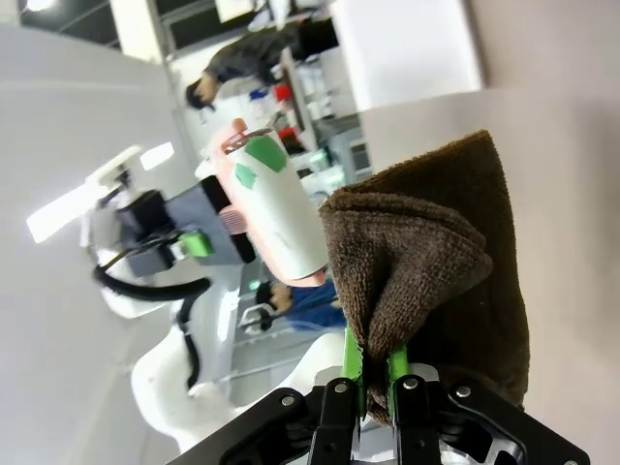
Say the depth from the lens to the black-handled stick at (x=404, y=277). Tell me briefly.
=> I can't find the black-handled stick in this picture.
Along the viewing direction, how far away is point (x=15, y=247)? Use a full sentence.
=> The distance from the camera to point (x=15, y=247) comes out to 149 cm.
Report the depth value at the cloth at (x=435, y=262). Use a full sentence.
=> In camera coordinates, the cloth at (x=435, y=262) has a depth of 11 cm.
